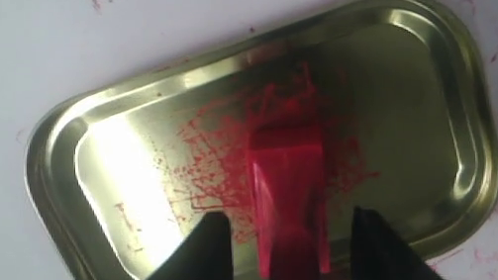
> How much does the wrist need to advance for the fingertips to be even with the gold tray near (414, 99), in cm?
4.1 cm.
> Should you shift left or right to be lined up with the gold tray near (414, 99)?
Right.
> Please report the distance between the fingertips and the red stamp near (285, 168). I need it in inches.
0.8 in.
